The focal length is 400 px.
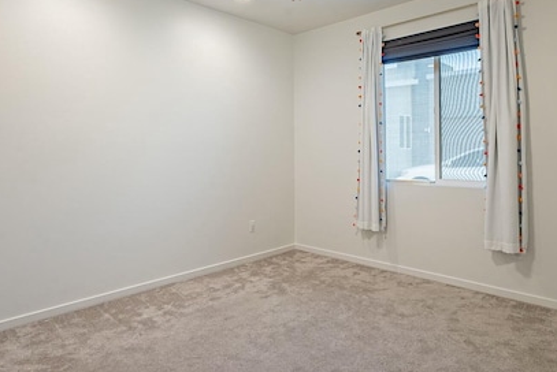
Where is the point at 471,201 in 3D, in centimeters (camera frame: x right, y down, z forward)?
(168, 12, 355)

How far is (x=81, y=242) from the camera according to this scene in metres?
3.14

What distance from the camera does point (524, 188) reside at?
318 centimetres

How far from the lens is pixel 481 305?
3244 mm

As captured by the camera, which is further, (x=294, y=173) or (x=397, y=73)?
(x=294, y=173)

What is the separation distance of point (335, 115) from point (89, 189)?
2649 millimetres

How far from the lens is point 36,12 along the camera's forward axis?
9.08ft

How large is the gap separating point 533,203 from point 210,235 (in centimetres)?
284

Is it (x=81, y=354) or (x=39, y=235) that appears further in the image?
(x=39, y=235)

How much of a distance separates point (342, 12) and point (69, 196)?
3123mm

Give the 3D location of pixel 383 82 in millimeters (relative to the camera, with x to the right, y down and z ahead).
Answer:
(1082, -1074, 4047)

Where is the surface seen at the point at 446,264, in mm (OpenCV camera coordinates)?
(1533, 703, 3755)

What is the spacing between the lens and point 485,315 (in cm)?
307

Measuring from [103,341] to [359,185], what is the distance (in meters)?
2.71

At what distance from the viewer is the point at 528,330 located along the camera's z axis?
2818mm

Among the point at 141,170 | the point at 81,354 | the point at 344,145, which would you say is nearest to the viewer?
the point at 81,354

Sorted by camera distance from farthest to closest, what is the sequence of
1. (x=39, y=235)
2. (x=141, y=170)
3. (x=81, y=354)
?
(x=141, y=170), (x=39, y=235), (x=81, y=354)

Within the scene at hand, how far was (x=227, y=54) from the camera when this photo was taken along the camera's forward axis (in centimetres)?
406

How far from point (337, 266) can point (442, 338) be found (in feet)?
5.50

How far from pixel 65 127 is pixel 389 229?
3.10 metres

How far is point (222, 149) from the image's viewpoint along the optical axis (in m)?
4.09

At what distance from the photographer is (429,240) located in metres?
3.85

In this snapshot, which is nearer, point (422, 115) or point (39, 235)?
point (39, 235)
